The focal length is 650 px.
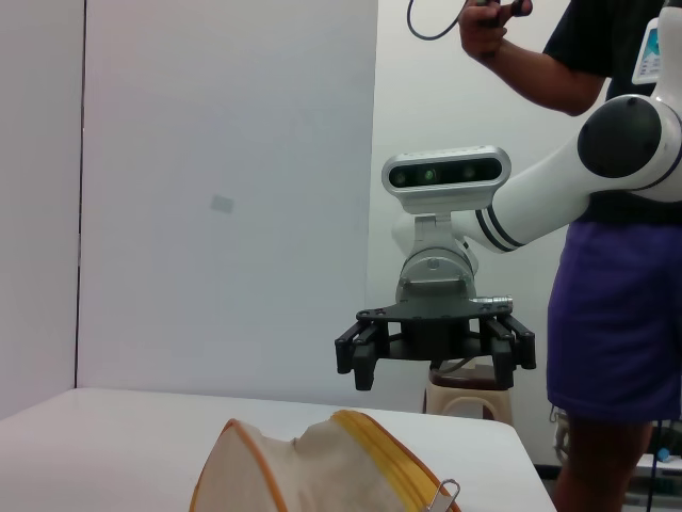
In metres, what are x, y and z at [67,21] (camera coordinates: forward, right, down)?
(0.848, -0.344, -0.307)

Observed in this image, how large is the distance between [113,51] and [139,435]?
20.02 inches

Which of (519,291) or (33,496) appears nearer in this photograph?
(33,496)

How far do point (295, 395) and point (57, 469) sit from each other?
0.334 meters

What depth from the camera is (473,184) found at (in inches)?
17.09

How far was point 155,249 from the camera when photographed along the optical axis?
90.0 cm

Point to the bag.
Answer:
(321, 469)

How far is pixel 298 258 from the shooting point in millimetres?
881

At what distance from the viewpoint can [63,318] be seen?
0.879m

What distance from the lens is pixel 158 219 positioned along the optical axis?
0.899m

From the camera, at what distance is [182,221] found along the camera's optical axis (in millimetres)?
897

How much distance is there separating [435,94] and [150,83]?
40.20 inches

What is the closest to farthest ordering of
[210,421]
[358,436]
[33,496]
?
[358,436], [33,496], [210,421]

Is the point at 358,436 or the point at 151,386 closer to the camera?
the point at 358,436

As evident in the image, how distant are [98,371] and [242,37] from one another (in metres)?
0.500

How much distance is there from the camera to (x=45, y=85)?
32.09 inches

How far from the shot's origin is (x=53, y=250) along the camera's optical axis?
850 millimetres

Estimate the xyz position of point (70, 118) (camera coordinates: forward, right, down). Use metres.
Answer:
(0.869, -0.349, -0.186)
